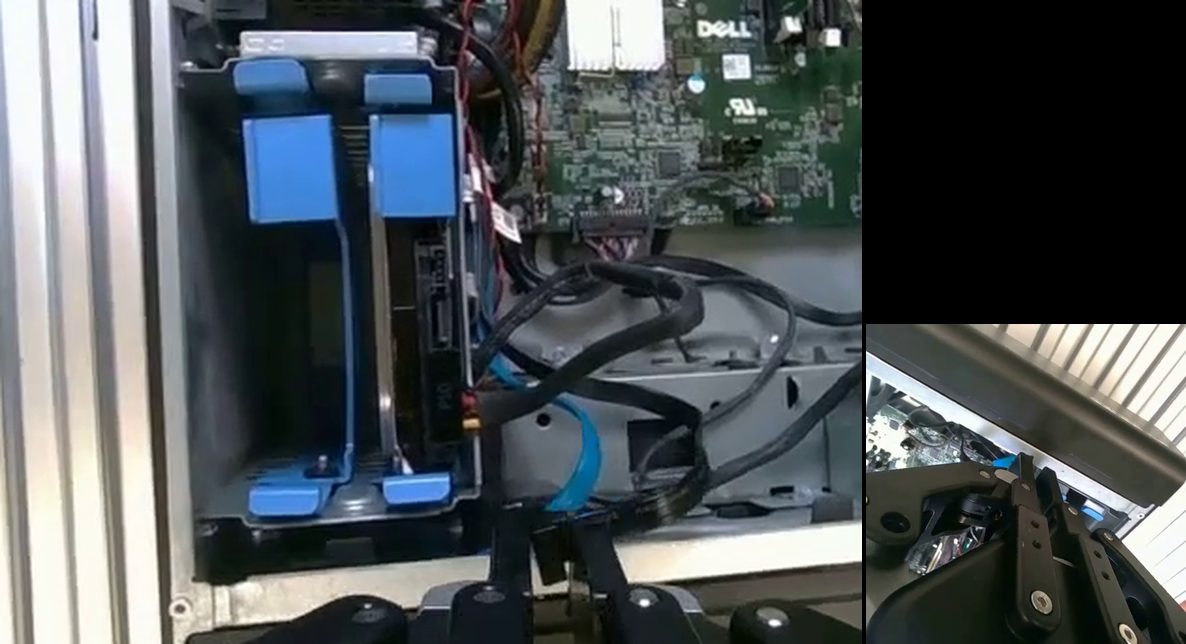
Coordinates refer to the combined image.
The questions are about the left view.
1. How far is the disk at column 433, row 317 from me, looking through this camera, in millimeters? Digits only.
191
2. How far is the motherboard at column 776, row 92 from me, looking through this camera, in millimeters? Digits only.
336
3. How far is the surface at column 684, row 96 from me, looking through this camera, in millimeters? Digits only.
332
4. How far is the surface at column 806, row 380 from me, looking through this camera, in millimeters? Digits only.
250
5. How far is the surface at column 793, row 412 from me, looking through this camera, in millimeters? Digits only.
250
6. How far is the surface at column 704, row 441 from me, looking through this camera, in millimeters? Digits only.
247
